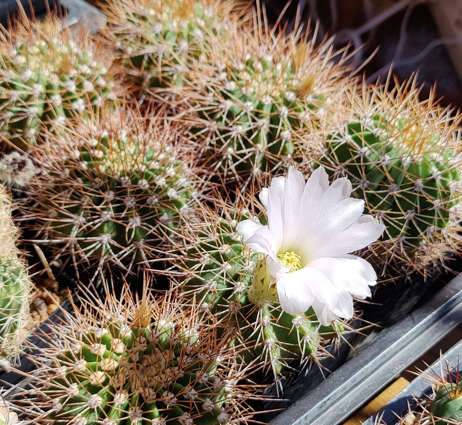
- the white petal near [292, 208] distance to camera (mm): 187
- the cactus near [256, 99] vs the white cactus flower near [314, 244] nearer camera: white cactus flower
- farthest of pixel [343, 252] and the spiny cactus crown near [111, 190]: spiny cactus crown near [111, 190]
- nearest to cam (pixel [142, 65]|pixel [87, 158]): pixel [87, 158]
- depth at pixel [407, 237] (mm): 243
